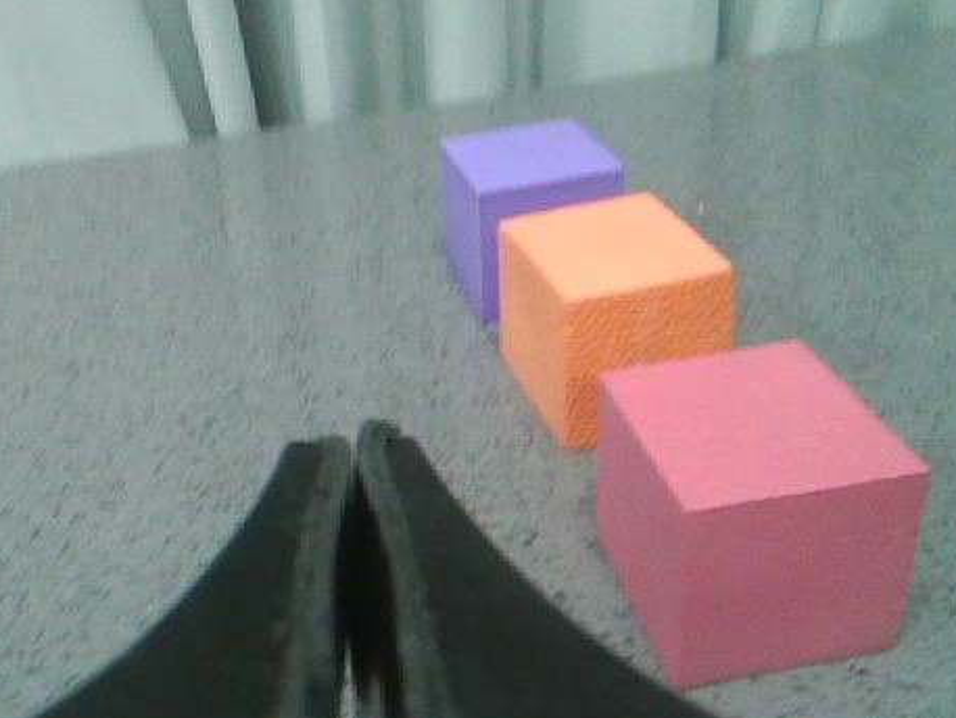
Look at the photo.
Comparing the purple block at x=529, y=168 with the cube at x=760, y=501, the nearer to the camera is the cube.
